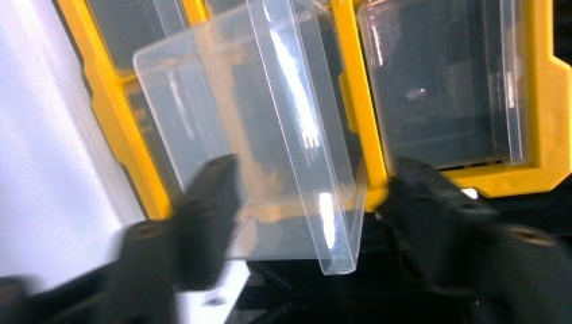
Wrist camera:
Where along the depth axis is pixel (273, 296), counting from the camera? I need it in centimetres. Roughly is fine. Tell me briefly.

About 143 cm from the camera.

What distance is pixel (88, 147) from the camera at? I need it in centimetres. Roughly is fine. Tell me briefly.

Approximately 23 cm.

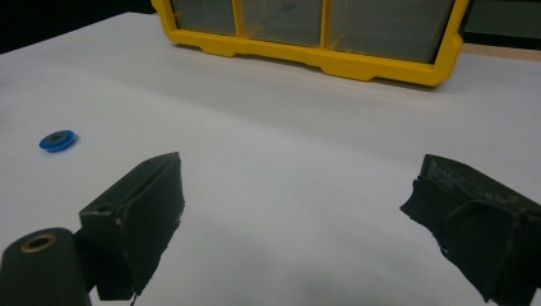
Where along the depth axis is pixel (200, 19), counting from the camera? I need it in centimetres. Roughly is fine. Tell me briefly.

About 40 cm from the camera.

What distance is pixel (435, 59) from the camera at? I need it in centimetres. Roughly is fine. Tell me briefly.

Approximately 28 cm.

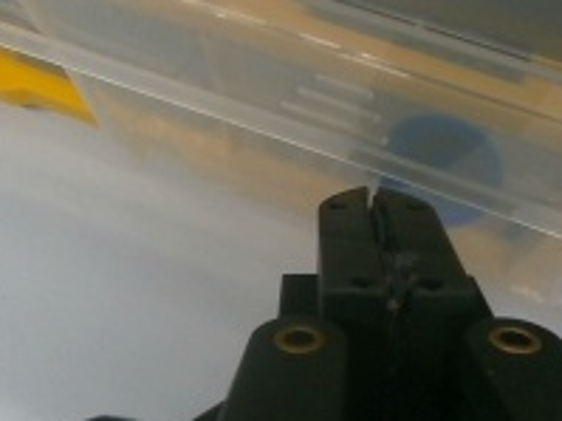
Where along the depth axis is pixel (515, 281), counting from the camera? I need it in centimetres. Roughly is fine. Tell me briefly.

About 25 cm from the camera.

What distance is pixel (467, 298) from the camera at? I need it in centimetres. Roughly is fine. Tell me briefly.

Approximately 8 cm.

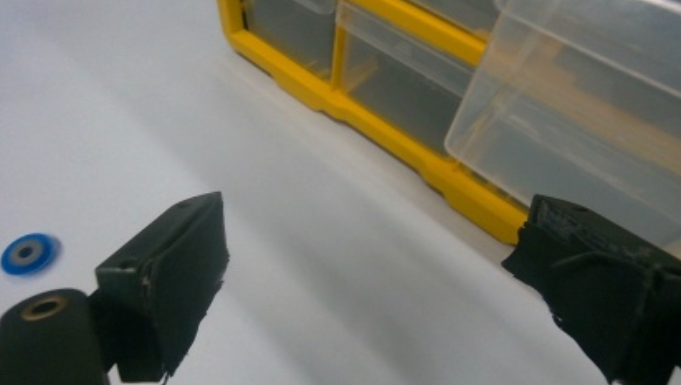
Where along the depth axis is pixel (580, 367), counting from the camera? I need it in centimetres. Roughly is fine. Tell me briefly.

About 22 cm from the camera.

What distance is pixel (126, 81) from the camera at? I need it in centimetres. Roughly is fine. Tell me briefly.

Approximately 33 cm.

